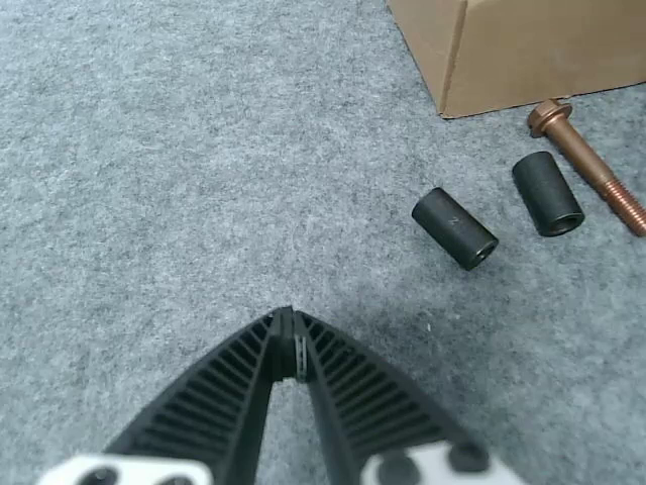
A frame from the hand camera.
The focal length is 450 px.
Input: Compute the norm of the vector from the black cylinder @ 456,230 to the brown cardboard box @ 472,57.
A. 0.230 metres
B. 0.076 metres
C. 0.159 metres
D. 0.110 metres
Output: B
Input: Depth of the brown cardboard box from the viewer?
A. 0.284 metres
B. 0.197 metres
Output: B
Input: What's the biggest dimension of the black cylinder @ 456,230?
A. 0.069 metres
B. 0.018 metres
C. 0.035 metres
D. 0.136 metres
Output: C
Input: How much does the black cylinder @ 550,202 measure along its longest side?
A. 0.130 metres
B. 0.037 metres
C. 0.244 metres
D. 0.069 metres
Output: B
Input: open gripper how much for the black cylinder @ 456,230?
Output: 0.017 metres
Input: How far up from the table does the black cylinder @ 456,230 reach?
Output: 0.017 metres
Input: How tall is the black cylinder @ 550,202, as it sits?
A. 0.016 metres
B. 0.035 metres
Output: A
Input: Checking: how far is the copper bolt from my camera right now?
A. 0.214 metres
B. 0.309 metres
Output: A
